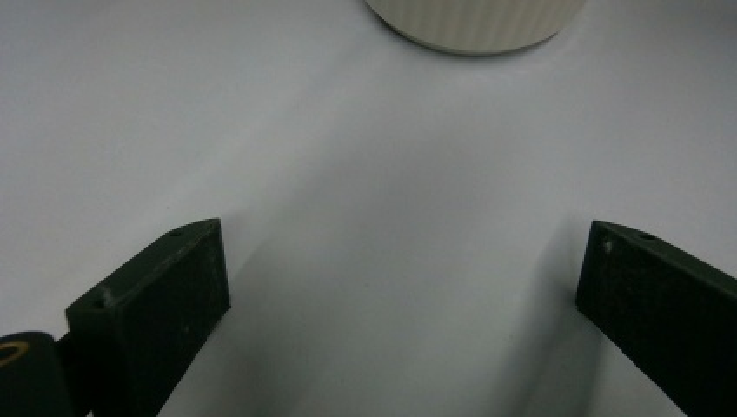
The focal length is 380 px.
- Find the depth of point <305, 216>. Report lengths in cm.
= 10.7
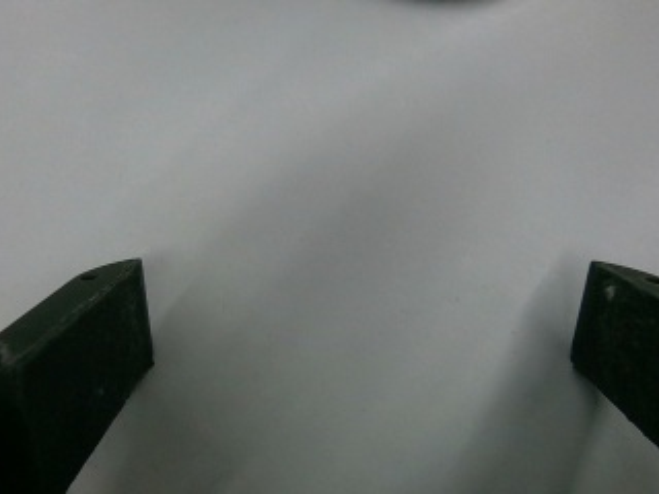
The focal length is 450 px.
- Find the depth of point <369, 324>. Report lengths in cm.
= 10.0
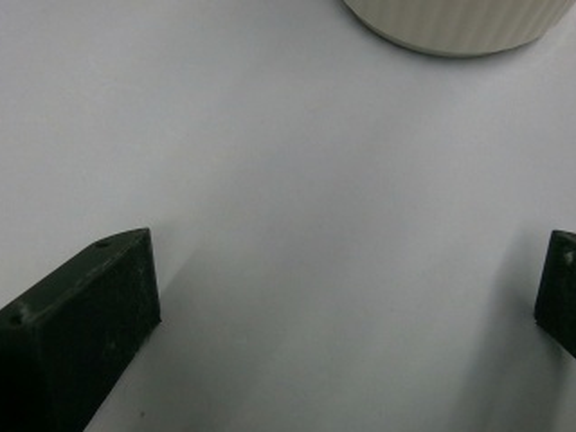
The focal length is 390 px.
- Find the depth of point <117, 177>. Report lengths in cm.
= 11.3
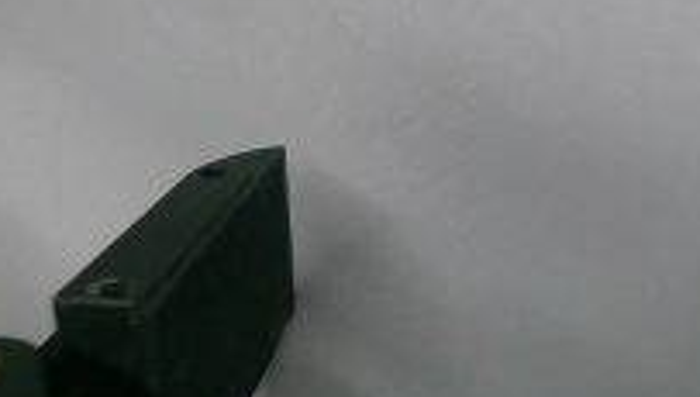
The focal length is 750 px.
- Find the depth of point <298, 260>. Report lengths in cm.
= 10.9
